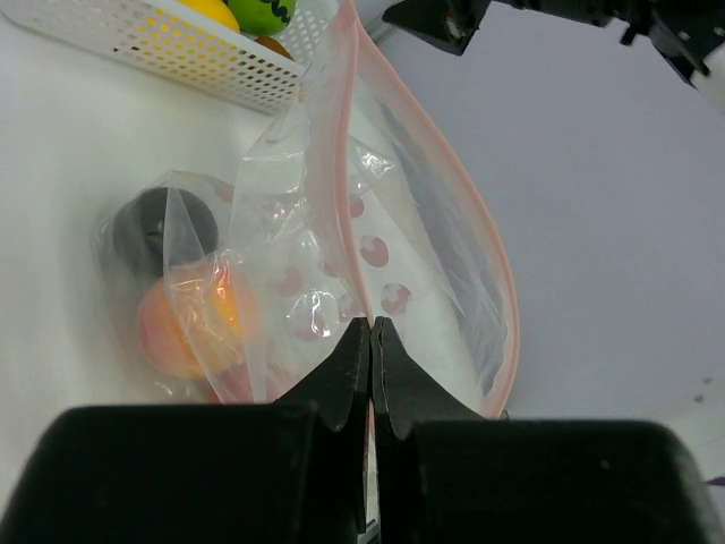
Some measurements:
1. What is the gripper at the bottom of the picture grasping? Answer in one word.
Bag
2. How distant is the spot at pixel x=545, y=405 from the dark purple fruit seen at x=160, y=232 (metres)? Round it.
0.60
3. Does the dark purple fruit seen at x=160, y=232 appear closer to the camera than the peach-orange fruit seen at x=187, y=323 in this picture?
No
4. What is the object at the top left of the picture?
It is a white plastic basket with holes in its sides.
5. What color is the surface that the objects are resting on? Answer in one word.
White
